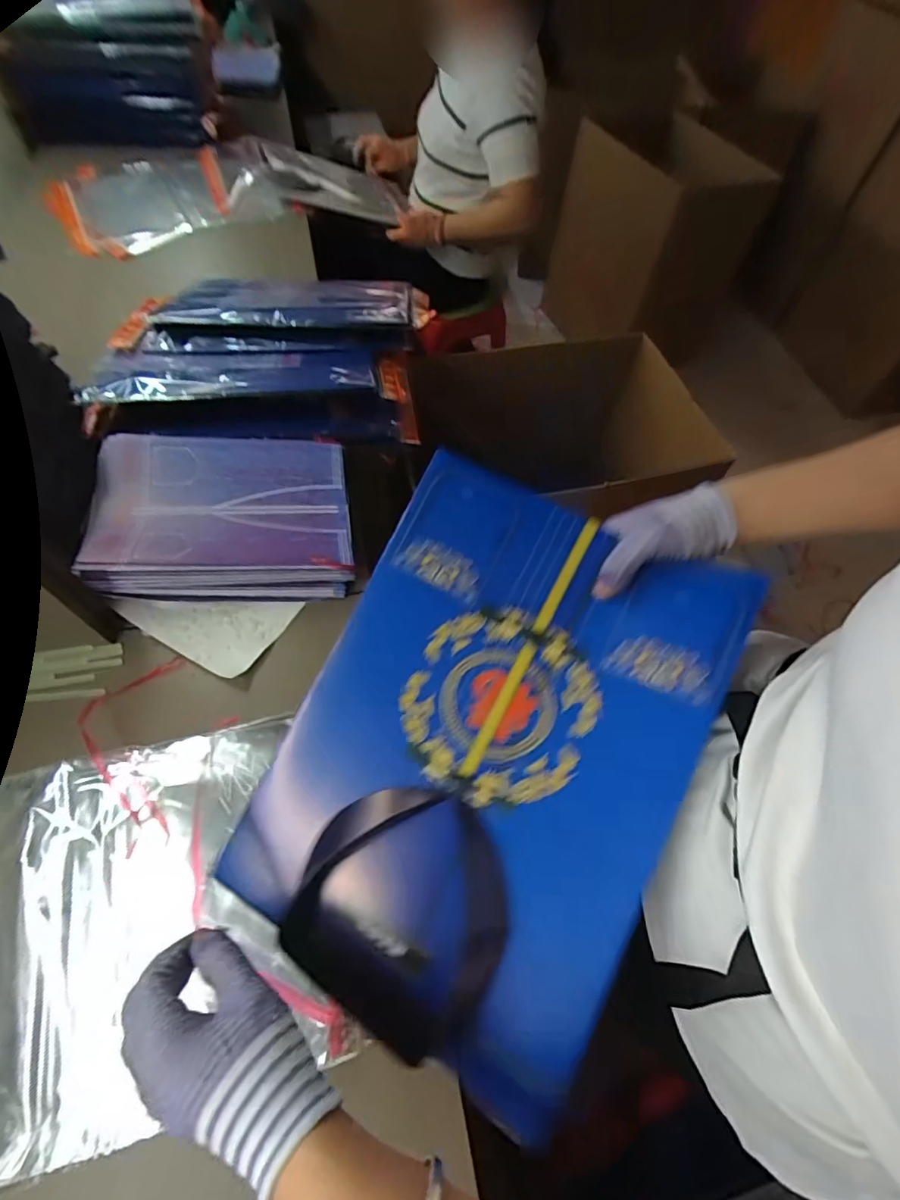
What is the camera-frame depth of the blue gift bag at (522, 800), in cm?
37.2
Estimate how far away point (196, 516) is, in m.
0.588
